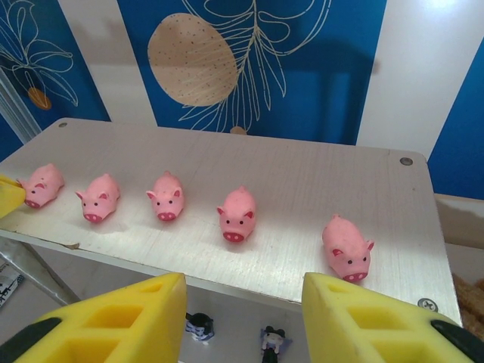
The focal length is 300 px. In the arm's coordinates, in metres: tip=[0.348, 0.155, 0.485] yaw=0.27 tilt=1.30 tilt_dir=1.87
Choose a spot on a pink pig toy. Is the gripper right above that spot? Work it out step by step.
Pink pig toy: pixel (346, 249)
Going straight down, the gripper lands: below the picture
Error right in the picture ~ 0.065 m
Error up in the picture ~ 0.078 m
Picture right, in the arm's axes = (cos(yaw), sin(yaw)) = (cos(0.27), sin(0.27)) = (0.964, 0.267)
Picture up, in the arm's axes = (-sin(yaw), cos(yaw)) = (-0.267, 0.964)
Move = error right * picture right + error up * picture up = 0.065 * (0.964, 0.267) + 0.078 * (-0.267, 0.964) = (0.042, 0.093) m
Target = tip + move = (0.348, 0.155) + (0.042, 0.093) = (0.390, 0.248) m
Distance to move = sqrt(0.042**2 + 0.093**2) = 0.102 m
Lined up (within 0.02 m)? 0.102 >= 0.02, so no
